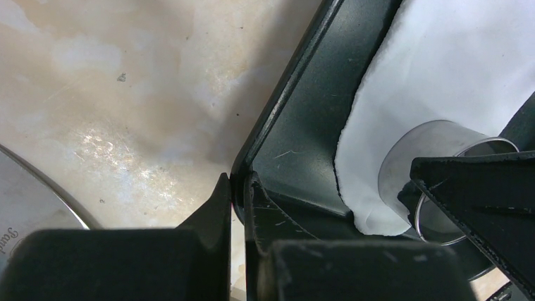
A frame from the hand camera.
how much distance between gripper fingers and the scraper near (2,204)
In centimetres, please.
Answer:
11.1 centimetres
